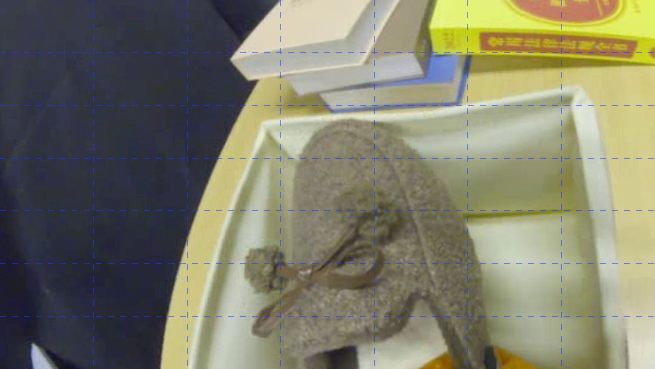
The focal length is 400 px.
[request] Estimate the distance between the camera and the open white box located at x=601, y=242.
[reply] approx. 4.5 inches
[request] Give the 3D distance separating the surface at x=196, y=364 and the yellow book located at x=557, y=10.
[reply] approx. 17.6 inches
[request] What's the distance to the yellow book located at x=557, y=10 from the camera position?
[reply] approx. 12.6 inches
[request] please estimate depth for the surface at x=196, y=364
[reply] approx. 6.8 inches
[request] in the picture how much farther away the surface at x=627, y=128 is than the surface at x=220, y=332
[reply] approx. 3.3 inches
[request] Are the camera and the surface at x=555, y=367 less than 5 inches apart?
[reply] no
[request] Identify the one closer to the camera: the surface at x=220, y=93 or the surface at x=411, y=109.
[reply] the surface at x=411, y=109
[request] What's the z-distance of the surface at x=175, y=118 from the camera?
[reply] approx. 33.4 inches
